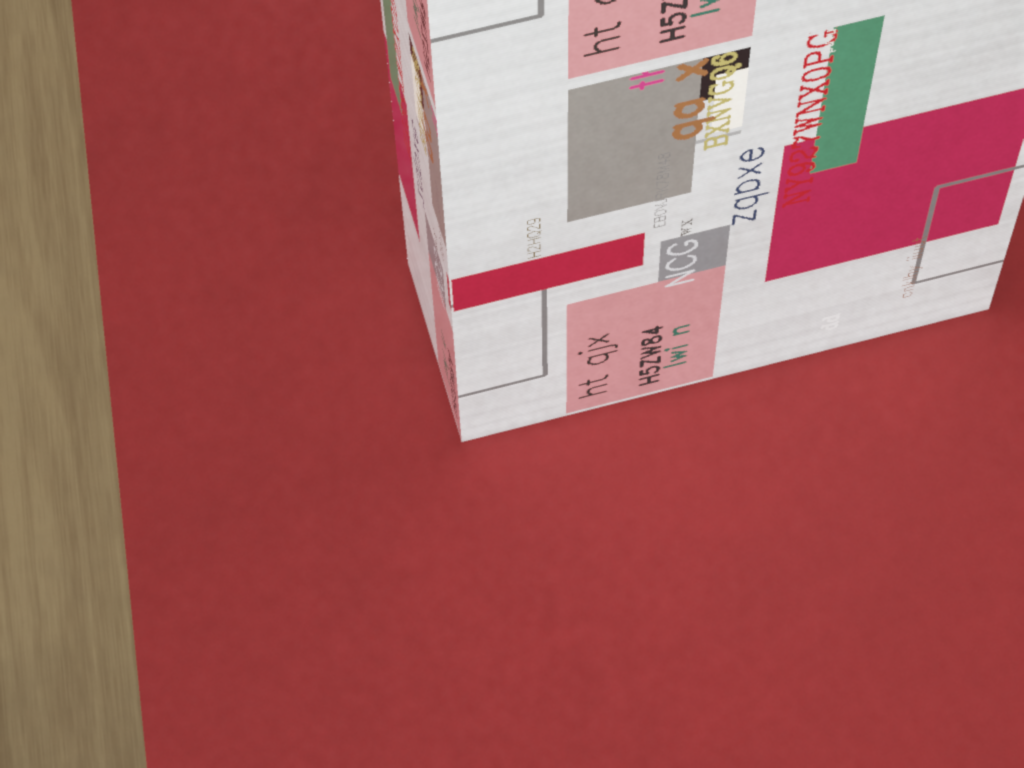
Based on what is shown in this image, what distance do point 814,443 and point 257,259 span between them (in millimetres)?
101

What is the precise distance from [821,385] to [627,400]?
32mm

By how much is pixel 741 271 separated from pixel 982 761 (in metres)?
0.084

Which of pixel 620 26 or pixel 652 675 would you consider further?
pixel 652 675

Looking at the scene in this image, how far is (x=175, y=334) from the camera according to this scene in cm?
40.5

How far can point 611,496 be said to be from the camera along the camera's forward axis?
38.9 centimetres

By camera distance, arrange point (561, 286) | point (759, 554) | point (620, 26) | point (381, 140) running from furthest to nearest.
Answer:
1. point (381, 140)
2. point (759, 554)
3. point (561, 286)
4. point (620, 26)

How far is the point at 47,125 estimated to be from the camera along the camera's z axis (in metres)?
1.659

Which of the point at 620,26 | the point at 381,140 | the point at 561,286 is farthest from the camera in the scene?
the point at 381,140

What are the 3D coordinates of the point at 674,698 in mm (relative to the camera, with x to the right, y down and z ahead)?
(25, 49, 372)

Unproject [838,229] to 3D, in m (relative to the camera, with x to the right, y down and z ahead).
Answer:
(0.050, -0.024, 0.367)

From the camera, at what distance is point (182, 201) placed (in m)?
0.418

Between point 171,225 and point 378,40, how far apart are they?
53 millimetres

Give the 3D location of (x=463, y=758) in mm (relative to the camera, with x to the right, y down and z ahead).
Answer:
(-7, 58, 368)

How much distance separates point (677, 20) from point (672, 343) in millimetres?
85

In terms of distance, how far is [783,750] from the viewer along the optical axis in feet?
1.206

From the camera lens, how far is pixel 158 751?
36.9 cm

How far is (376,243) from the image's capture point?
0.413 metres

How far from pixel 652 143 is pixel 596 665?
3.49 inches

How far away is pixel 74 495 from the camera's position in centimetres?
152.0

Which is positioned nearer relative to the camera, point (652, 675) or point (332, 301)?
point (652, 675)

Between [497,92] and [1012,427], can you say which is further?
[1012,427]

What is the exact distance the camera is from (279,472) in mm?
392
